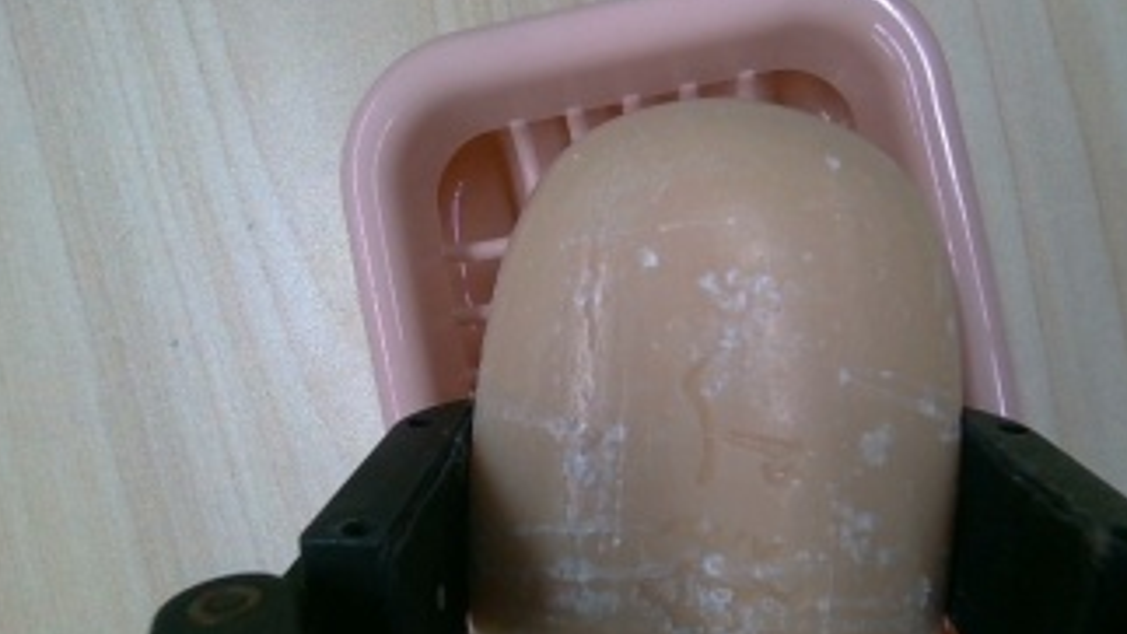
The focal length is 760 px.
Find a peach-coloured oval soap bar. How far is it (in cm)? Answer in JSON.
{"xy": [715, 464], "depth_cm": 7.2}
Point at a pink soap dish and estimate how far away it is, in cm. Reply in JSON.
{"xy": [813, 43], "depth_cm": 9.9}
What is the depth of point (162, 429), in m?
0.137
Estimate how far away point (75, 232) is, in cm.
13.7
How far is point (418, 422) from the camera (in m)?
0.093
